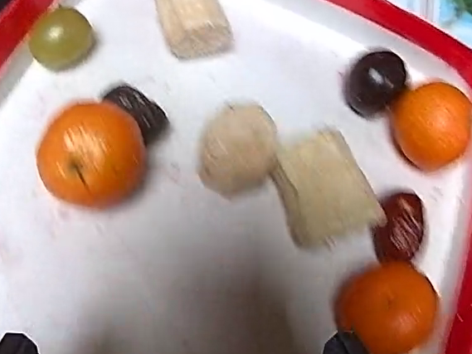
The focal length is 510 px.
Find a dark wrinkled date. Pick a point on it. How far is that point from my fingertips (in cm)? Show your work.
Where the fingertips would meet: pixel (179, 340), depth ~ 13.1 cm
Dark wrinkled date: pixel (152, 121), depth ~ 18.4 cm
Forward = object depth - fingertip depth = 18.4 - 13.1 = 5.3 cm
Right of the fingertips ~ -1.0 cm
Down from the fingertips ~ -6.6 cm
Total distance = sqrt(forward**2 + right**2 + down**2) = sqrt(5.3**2 + (-1.0)**2 + (-6.6)**2) = 8.5 cm
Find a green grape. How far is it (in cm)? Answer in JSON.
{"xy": [64, 36], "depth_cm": 19.0}
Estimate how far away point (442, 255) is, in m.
0.190
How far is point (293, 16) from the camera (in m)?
0.225
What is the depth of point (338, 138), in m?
0.173
